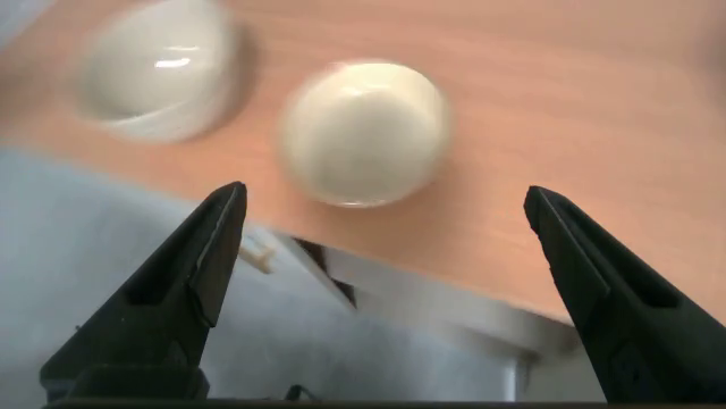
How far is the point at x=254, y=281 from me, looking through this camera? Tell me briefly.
About 111.7 centimetres from the camera.
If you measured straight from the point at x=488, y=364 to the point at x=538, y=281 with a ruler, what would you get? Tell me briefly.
They're about 77.0 centimetres apart.
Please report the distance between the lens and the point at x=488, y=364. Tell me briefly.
I'd say 91.9 centimetres.
